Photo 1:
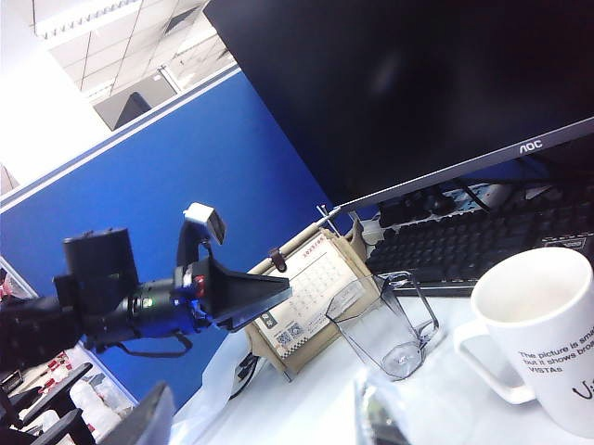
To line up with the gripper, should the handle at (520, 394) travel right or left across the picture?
left
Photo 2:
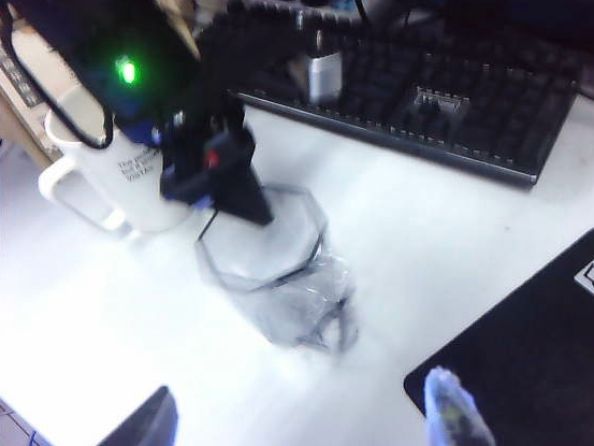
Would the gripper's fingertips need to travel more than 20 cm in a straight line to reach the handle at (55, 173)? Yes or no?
yes
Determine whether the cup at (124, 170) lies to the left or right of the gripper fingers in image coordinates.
left
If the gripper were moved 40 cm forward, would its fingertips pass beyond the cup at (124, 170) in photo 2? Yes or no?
yes
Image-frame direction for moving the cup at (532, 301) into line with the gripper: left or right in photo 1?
left
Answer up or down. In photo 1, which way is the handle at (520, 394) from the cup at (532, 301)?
down
